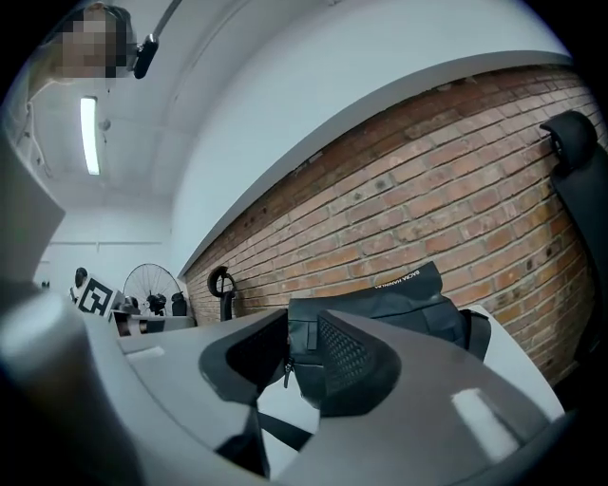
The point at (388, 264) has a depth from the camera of 16 inches.
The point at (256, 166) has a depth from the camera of 22 inches.
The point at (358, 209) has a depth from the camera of 18 inches.
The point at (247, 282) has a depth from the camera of 33 inches.
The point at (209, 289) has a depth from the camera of 24 inches.
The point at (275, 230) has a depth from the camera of 27 inches.
